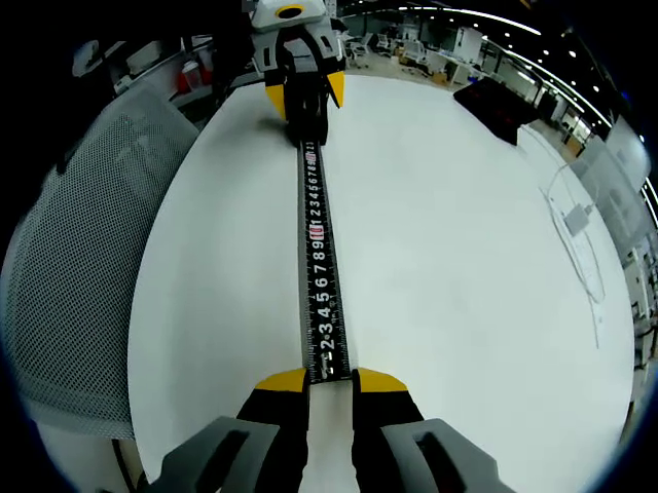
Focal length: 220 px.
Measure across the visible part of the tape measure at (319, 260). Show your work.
Actual size ≈ 2.5 cm
Opposite edges: (301, 263), (335, 259)
Size in pixels = √((335 − 301)² + (263 − 259)²) = 34 px
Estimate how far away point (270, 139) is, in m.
0.236
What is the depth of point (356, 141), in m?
0.234
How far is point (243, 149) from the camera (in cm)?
22.7
